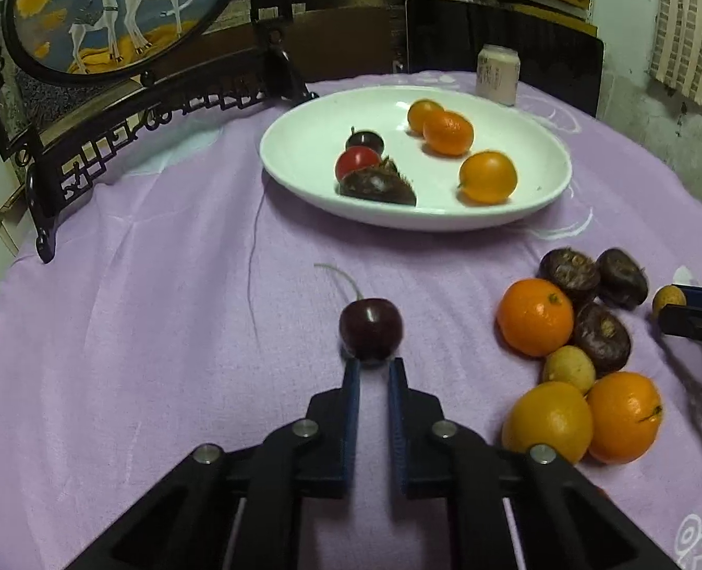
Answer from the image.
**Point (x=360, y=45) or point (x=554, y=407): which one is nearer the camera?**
point (x=554, y=407)

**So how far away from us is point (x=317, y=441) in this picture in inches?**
3.1 inches

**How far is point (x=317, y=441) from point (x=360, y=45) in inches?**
45.0 inches

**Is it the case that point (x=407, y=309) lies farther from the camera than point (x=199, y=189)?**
no

